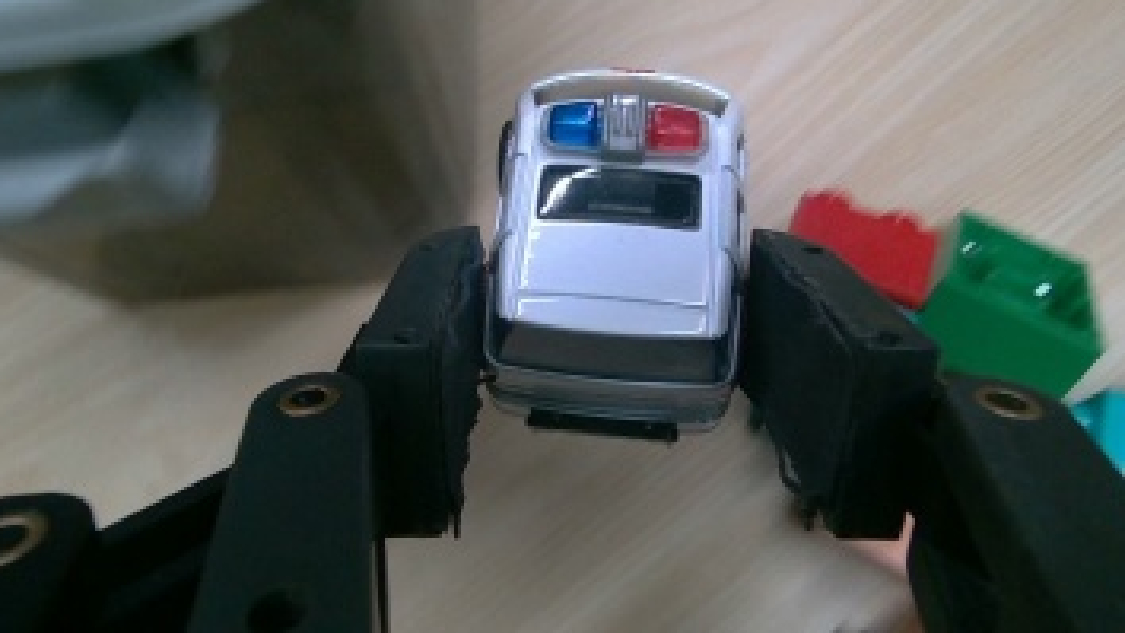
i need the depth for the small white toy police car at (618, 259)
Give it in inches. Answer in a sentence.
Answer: The small white toy police car at (618, 259) lies at roughly 3.7 in from the camera.
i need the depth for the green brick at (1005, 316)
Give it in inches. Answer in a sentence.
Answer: The green brick at (1005, 316) lies at roughly 5.5 in from the camera.
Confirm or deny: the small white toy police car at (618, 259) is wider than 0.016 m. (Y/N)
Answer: Y
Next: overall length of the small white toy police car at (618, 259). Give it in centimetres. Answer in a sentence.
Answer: The actual length of the small white toy police car at (618, 259) is close to 5.3 cm.
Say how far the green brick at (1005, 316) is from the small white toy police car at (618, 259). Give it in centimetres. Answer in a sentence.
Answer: In the real scene, the green brick at (1005, 316) and the small white toy police car at (618, 259) are separated by 9.7 cm, point to point.
